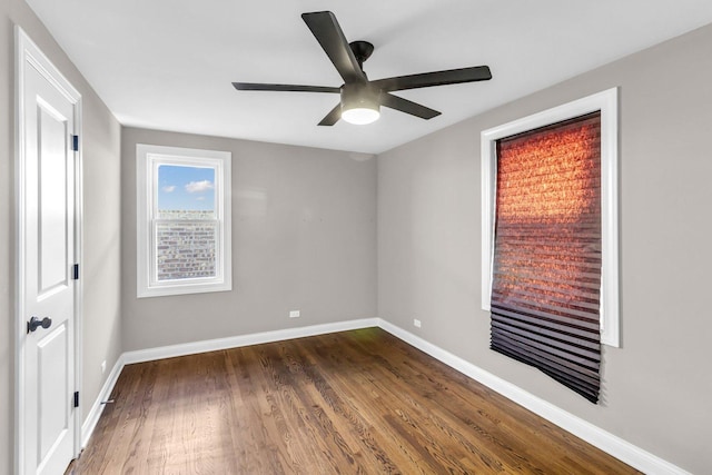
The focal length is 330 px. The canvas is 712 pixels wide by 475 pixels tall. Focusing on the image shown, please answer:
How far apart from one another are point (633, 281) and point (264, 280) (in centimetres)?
355

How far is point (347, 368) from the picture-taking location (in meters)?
3.44

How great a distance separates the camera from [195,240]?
3.88m

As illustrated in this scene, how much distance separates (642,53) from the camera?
2010 millimetres

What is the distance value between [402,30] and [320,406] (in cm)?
271

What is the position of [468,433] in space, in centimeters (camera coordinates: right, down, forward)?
(80, 139, 236)

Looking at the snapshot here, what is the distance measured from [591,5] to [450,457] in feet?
8.67

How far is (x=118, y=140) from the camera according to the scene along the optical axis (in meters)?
3.31

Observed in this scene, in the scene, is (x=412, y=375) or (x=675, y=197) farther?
(x=412, y=375)

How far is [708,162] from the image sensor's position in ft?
5.82

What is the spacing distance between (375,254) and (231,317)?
2.09 metres

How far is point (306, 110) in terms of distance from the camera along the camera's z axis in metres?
3.02

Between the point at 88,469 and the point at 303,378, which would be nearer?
the point at 88,469

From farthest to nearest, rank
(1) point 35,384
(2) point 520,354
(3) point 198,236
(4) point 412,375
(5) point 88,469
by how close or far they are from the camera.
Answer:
(3) point 198,236
(4) point 412,375
(2) point 520,354
(5) point 88,469
(1) point 35,384

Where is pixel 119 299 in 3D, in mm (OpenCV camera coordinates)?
(-2418, 637, 3408)

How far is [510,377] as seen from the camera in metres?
2.85

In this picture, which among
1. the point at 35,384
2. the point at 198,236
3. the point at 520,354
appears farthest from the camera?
the point at 198,236

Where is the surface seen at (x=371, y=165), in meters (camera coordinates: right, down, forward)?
(0.22, -1.04, 4.79)

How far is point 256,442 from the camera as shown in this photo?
2264 millimetres

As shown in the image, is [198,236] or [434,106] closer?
[434,106]

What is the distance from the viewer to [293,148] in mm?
4277

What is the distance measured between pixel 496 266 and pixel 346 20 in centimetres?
230

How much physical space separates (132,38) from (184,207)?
7.13 ft
